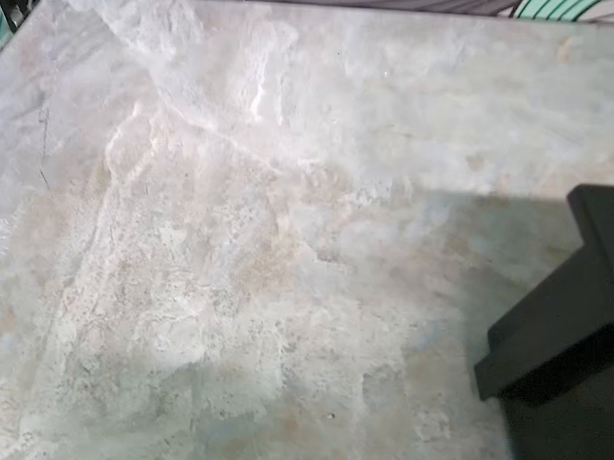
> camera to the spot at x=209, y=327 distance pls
From the lens, the spot at x=209, y=327 is about 18.4 centimeters away.
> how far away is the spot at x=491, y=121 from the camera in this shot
In camera coordinates, the spot at x=491, y=121 has a depth of 29.6 centimeters.
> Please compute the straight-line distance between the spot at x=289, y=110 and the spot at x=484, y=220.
The 3D distance between the spot at x=289, y=110 and the spot at x=484, y=220 comes to 13.3 centimeters.
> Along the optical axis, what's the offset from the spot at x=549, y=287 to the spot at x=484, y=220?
Relative to the spot at x=549, y=287, the spot at x=484, y=220 is further back by 8.5 centimeters.
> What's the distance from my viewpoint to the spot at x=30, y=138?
From where the picture was taken, the spot at x=30, y=138 is about 24.0 centimeters away.
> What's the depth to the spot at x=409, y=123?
Seen from the camera, the spot at x=409, y=123 lies at a depth of 28.7 centimeters.
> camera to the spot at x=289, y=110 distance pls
In camera coordinates, the spot at x=289, y=110 has a depth of 28.3 centimeters.
